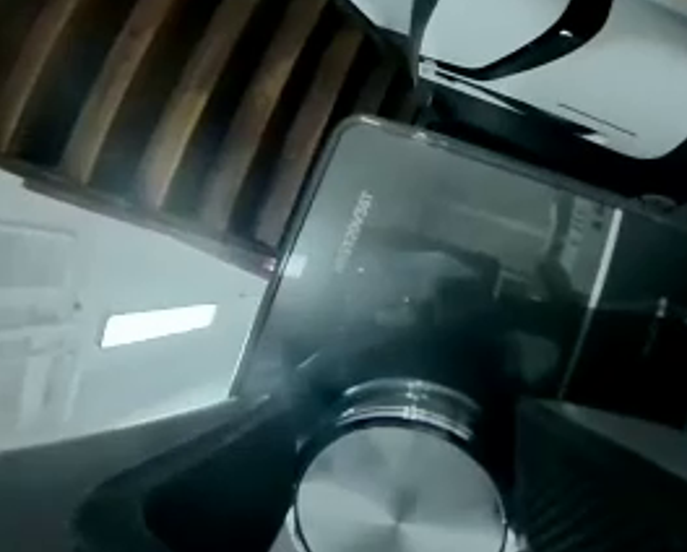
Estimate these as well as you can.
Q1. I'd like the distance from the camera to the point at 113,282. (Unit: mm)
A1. Roughly 2308 millimeters.

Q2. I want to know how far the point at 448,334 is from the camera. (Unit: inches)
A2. 4 inches or so.

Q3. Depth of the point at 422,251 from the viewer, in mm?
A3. Depth: 109 millimeters.

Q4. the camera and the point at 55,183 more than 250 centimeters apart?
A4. no

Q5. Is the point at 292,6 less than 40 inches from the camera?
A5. no

